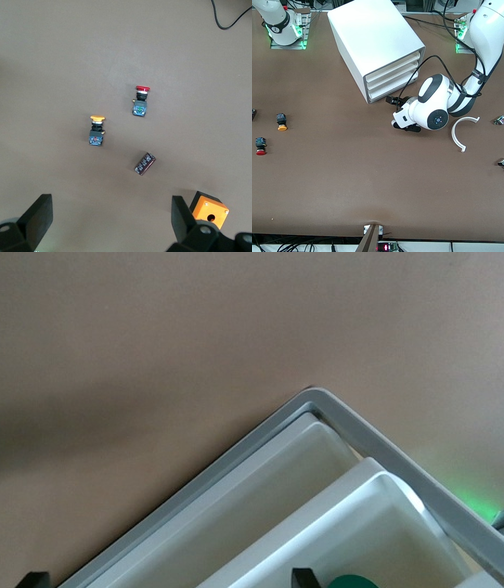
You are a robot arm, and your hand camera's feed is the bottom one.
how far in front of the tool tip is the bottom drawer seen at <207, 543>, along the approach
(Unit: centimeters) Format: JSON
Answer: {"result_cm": 11.2}
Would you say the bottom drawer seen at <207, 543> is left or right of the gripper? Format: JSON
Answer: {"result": "right"}
